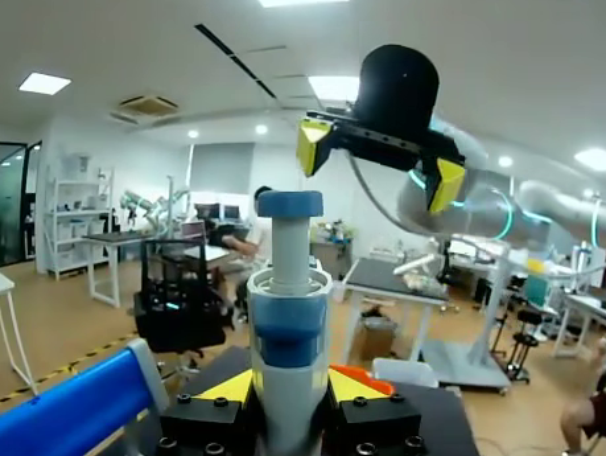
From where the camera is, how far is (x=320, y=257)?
402.2cm

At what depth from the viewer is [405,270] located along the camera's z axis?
217.6 cm

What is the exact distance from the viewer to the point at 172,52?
2.095m

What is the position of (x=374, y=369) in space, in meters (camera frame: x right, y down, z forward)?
(0.487, 0.918, 1.643)

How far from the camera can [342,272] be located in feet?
14.234

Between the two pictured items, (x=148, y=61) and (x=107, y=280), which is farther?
(x=107, y=280)

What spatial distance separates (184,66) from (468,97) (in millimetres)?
2996

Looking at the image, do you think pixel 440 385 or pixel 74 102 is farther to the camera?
pixel 74 102

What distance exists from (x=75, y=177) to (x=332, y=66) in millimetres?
4051

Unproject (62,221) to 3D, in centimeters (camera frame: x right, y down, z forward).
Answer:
(-368.9, -25.4, 316.6)

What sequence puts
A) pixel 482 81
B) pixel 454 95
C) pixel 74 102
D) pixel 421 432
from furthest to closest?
pixel 74 102 > pixel 454 95 > pixel 482 81 > pixel 421 432

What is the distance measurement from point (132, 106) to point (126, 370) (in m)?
4.353

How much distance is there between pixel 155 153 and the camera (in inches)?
207.19

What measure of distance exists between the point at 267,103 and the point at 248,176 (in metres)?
2.306

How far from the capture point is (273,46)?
2160mm

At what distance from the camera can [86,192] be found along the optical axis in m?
3.708

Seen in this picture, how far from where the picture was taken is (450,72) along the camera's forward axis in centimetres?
204.5

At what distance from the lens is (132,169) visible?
471.7cm

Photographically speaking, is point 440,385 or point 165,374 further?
point 440,385

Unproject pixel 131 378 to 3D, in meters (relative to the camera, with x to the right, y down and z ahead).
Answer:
(-0.176, 0.149, 0.216)

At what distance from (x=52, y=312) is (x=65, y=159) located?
2.641 metres

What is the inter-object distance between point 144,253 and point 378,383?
4.748 ft

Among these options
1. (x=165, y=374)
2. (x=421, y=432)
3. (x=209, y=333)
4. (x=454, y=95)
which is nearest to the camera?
(x=421, y=432)
